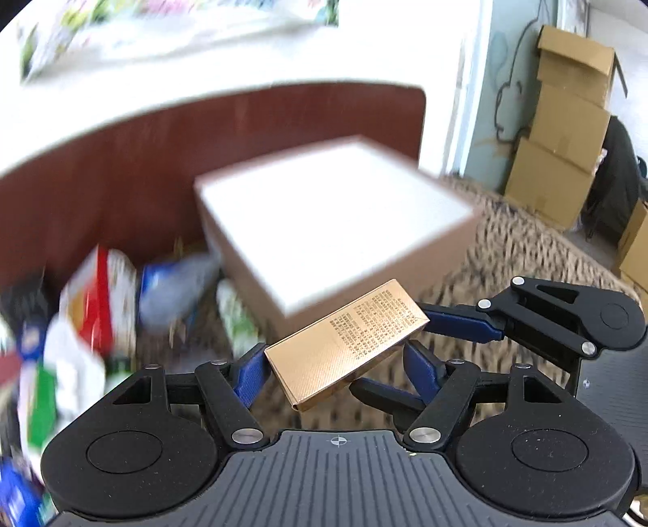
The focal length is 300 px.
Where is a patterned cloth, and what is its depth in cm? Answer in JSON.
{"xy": [518, 243], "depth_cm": 51.3}
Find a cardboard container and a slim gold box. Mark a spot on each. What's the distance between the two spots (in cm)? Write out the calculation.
Cardboard container: pixel (332, 227), depth ≈ 30.7 cm
Slim gold box: pixel (344, 345), depth ≈ 12.6 cm
Gap across the image ≈ 7.9 cm
Depth gap = 30.7 − 12.6 = 18.1 cm
Total distance = √(gap across the image² + depth gap²) = √(7.9² + 18.1²) = 19.7 cm
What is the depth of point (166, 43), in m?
0.244
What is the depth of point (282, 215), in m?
0.320
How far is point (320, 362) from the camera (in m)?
0.122
